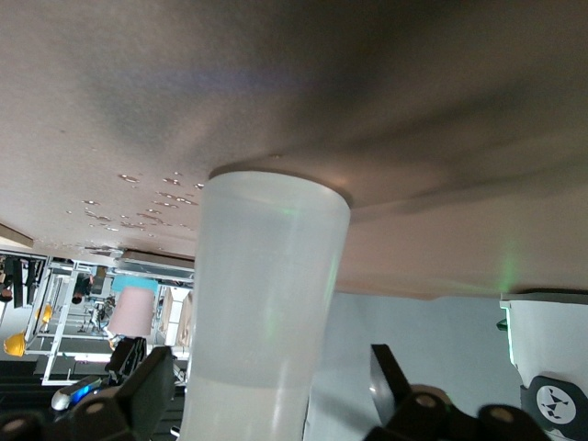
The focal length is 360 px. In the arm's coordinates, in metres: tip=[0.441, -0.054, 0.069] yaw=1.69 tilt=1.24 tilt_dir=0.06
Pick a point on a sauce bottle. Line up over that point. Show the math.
Sauce bottle: pixel (267, 304)
Going straight down, the gripper lands at: (295, 200)
Offset right in the image ~ -0.003 m
Offset up in the image ~ 0.033 m (measured in the arm's xy plane; from this camera angle, the point appears below the landing spot)
Image right, in the arm's axes = (cos(yaw), sin(yaw)) = (cos(1.69), sin(1.69)) = (-0.119, 0.993)
Image up, in the arm's axes = (-sin(yaw), cos(yaw)) = (-0.993, -0.119)
Move = offset right * image right + offset up * image up = -0.003 * (-0.119, 0.993) + 0.033 * (-0.993, -0.119) = (-0.032, -0.007) m
Target = tip + move = (0.441, -0.054) + (-0.032, -0.007) = (0.409, -0.061) m
Distance to move = sqrt((-0.032)**2 + (-0.007)**2) = 0.033 m
Lined up before moving (within 0.02 m)? 0.033 >= 0.02, so no
